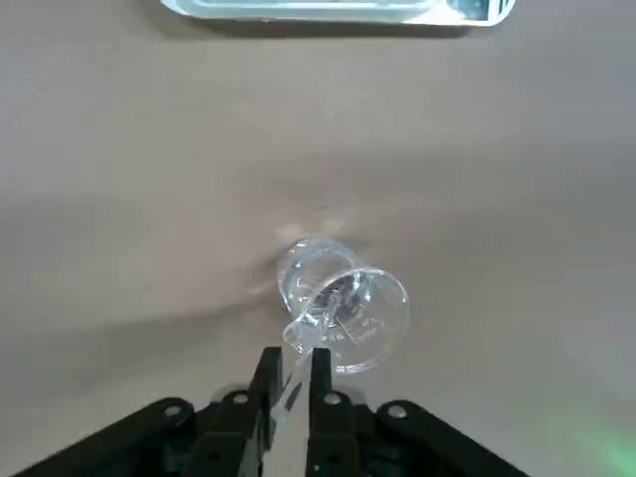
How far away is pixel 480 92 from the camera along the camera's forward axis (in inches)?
10.09

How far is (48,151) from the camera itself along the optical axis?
197 mm

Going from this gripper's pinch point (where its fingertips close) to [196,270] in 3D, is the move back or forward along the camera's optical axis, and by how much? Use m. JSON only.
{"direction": "forward", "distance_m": 0.079}

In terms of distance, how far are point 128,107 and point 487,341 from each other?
1.007 ft

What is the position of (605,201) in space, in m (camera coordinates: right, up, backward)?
(0.235, 0.035, -0.313)

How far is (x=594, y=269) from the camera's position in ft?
1.09

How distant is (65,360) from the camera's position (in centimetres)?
22.7

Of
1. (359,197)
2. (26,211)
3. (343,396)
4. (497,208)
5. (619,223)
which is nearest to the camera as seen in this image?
(343,396)

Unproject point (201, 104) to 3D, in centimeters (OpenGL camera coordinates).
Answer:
(-6.5, 7.7, -21.1)

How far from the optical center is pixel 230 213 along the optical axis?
23.2cm

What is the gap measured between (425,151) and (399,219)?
0.157 feet

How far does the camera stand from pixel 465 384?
12.76 inches

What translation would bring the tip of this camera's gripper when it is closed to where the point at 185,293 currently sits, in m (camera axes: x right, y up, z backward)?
(-0.074, 0.020, -0.081)

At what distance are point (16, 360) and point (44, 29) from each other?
0.18m

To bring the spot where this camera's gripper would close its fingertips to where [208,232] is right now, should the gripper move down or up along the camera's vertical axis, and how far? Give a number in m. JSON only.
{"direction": "up", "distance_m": 0.058}

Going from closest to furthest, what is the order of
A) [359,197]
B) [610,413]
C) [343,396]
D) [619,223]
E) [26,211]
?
[343,396] < [26,211] < [359,197] < [619,223] < [610,413]

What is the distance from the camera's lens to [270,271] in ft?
0.82

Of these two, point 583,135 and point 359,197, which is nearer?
point 359,197

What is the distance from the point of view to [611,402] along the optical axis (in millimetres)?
388

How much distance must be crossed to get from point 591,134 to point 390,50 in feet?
0.59

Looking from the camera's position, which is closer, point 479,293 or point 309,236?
point 309,236

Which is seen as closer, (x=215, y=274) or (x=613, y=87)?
(x=215, y=274)

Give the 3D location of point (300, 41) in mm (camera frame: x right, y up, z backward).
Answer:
(-11, 115, -217)

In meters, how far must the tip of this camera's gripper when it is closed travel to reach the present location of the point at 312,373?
0.03

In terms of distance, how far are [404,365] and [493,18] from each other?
0.24 m

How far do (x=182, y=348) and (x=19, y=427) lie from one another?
0.340ft

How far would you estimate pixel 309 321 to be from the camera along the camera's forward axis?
232 millimetres
